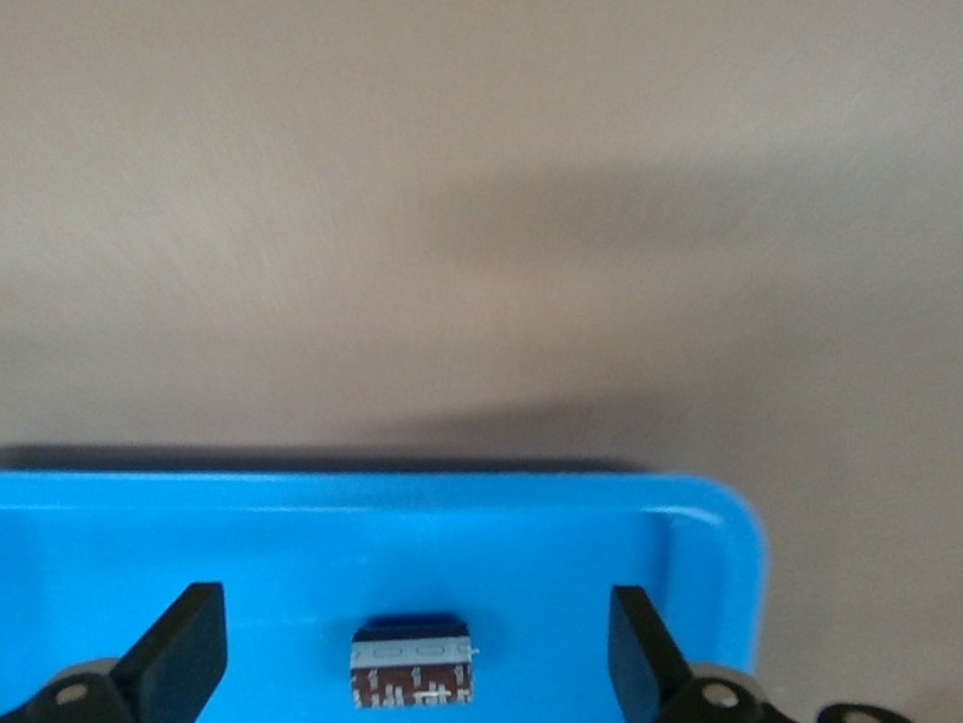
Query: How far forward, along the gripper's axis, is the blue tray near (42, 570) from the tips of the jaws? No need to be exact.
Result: 94 millimetres
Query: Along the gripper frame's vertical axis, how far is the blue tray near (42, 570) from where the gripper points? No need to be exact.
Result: down: 25 millimetres
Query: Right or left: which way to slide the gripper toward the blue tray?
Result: left
